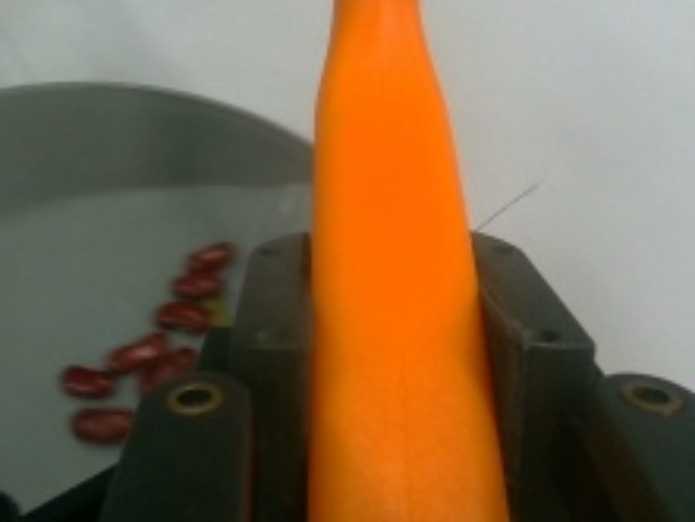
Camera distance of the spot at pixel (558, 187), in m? 0.229 m.
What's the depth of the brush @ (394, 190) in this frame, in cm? 10.2 cm.
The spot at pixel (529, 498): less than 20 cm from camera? Yep.
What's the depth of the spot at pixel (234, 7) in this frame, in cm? 26.9 cm.
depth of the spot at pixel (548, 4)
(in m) 0.279 m.
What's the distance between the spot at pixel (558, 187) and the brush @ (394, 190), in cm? 14.2 cm.
